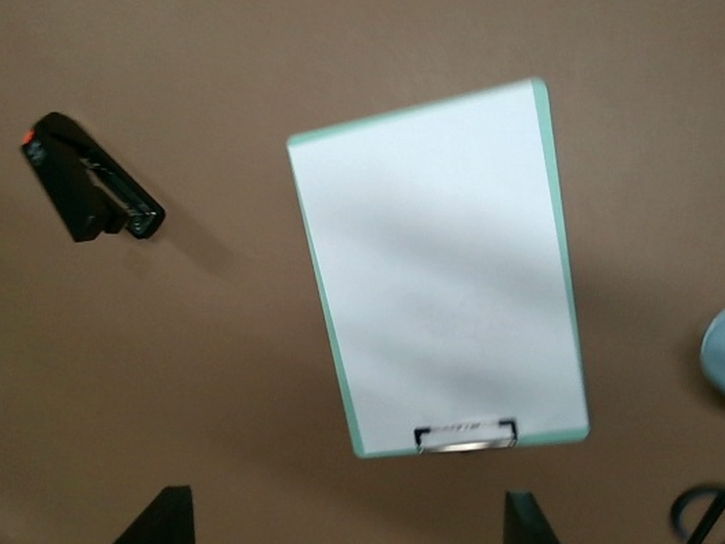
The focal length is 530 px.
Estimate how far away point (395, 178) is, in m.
0.457
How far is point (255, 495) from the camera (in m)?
0.564
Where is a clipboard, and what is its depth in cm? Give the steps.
Position in the image: (432, 202)
Edges: (416, 107), (460, 449)
Apparent size = √((460 − 416)² + (449 − 107)²) = 345 px
Physical size ≈ 30.9 cm
Distance from the camera = focal length × physical size / apparent size = 530 × 30.9 / 345 = 47.5 cm
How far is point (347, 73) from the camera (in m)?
0.446
